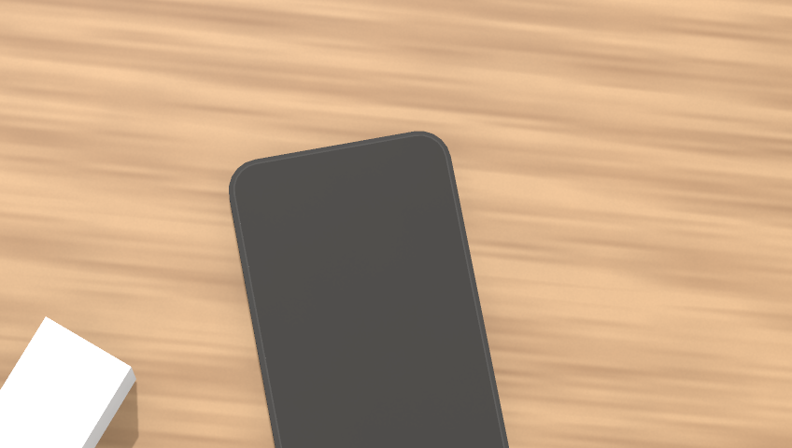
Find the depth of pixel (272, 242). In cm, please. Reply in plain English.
The depth is 78.3 centimeters.
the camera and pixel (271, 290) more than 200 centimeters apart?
No.
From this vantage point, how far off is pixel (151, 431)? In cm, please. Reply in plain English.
It's roughly 77.8 centimeters from the lens.
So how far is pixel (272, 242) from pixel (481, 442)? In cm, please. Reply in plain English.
Somewhere around 9.3 centimeters.
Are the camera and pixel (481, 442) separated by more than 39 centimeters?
Yes.
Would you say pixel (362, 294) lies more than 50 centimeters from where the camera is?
Yes.
